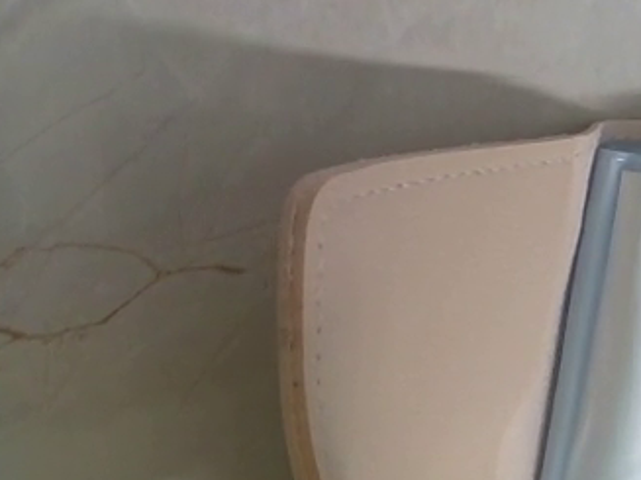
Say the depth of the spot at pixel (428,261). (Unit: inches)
4.0

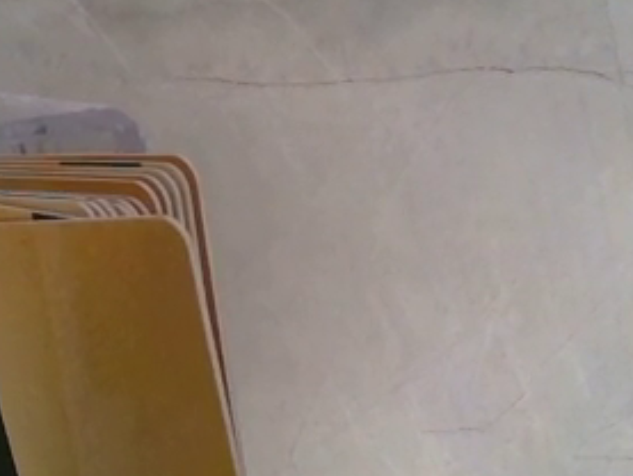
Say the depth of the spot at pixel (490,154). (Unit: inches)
6.9

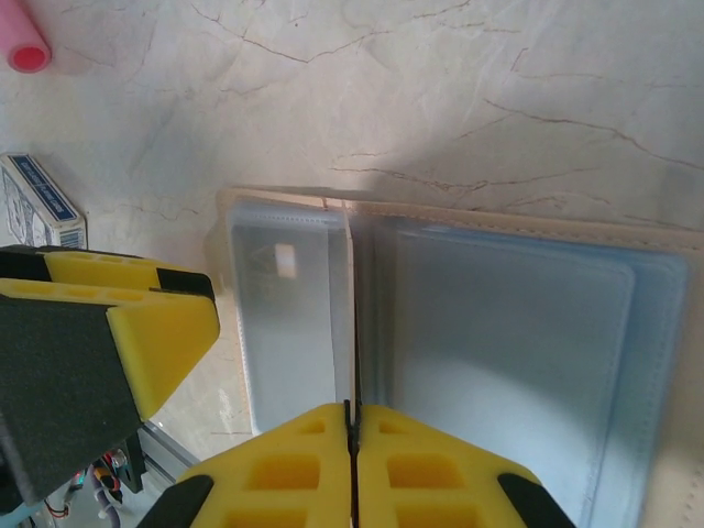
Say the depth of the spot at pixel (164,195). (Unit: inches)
7.9

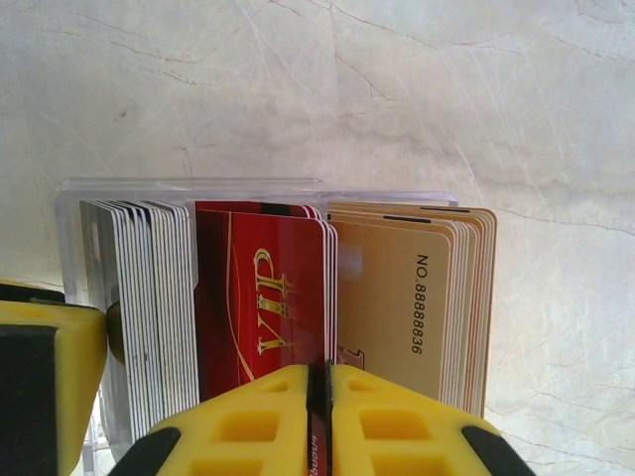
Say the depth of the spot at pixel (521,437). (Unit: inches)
7.8

